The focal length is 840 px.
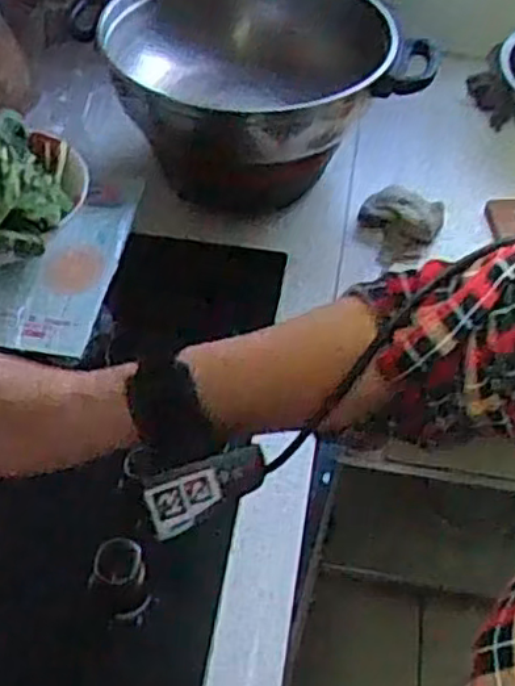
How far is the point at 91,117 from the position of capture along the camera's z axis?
1.066m

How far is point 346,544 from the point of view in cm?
143.8

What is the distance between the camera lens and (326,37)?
1.047 m

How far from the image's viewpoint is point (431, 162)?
43.95 inches

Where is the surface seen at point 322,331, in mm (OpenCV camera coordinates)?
(34, -5, 451)

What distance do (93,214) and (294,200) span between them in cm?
25.8

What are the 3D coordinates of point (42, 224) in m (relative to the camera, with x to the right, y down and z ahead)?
(-0.186, -0.101, 0.722)

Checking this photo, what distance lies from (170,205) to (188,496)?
57.2 cm

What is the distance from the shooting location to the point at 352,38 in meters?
1.046

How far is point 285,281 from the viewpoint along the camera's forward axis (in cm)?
97.2

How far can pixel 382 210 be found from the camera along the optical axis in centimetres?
98.1

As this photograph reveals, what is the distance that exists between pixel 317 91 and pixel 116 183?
1.009ft

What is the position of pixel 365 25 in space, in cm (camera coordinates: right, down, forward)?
(12.8, -37.8, 103.5)

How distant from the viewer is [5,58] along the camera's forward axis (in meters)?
1.034

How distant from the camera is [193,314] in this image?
3.148ft

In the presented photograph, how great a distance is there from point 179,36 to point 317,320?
676mm

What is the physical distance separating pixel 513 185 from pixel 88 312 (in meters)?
0.620

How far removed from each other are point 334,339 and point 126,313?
535 mm
